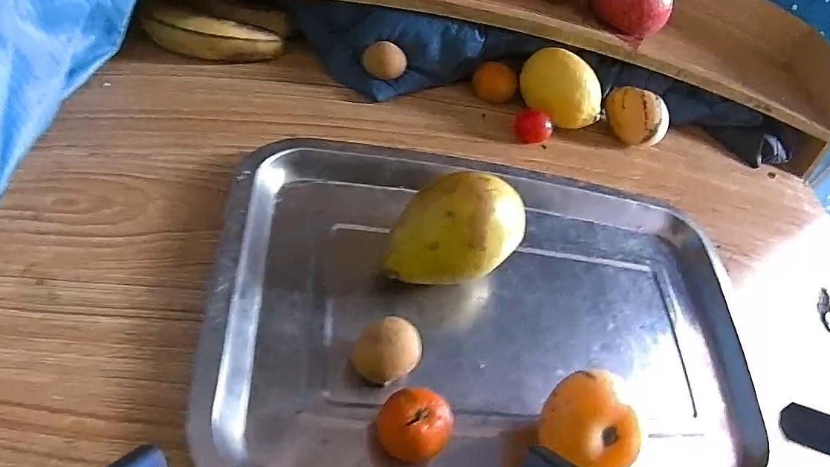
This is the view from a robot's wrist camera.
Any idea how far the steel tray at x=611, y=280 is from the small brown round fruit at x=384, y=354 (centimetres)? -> 16.1 centimetres
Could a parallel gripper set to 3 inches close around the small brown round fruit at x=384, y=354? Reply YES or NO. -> YES
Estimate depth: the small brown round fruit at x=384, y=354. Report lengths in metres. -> 0.228 metres
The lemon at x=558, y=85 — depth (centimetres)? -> 33.9 centimetres
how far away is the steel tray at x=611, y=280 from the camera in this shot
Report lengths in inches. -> 11.6 inches
